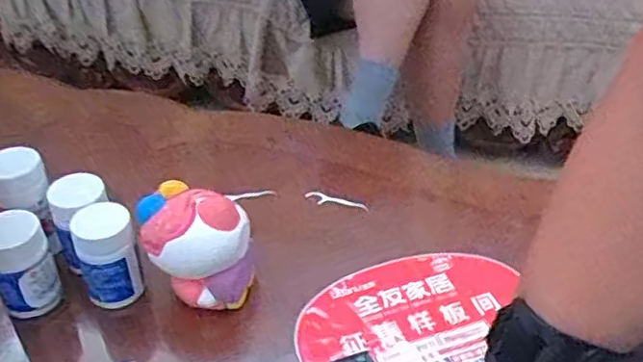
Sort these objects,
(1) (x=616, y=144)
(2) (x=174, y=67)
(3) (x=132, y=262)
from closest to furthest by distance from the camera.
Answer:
(1) (x=616, y=144)
(3) (x=132, y=262)
(2) (x=174, y=67)

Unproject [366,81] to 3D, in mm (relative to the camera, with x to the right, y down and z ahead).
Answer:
(82, -182, 1219)

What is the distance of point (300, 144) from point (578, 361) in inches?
22.98

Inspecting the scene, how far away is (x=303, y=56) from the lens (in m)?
1.540

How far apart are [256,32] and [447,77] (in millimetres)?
429

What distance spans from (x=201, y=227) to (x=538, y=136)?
1.132 m

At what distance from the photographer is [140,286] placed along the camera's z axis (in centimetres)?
63.0

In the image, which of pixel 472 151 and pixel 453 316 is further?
pixel 472 151

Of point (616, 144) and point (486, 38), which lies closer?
point (616, 144)

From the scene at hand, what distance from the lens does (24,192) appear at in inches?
25.20

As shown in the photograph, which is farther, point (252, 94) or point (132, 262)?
point (252, 94)

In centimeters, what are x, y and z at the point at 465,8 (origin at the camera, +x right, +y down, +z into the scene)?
(29.4, -35.3, 136.8)

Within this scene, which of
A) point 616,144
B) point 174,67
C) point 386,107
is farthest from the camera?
point 174,67

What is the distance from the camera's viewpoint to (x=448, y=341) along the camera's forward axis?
23.56 inches

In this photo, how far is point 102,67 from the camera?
5.994 feet

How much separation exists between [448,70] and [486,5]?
0.155 meters

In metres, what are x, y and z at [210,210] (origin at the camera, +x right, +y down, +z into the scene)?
(-0.100, 0.026, 0.603)

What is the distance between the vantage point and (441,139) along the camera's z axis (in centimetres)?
148.6

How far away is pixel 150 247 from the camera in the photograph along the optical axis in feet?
1.919

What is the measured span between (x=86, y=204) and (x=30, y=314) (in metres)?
0.116

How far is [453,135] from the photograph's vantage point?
1512 millimetres

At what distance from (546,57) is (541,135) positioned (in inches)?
8.50

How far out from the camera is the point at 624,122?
0.274 meters
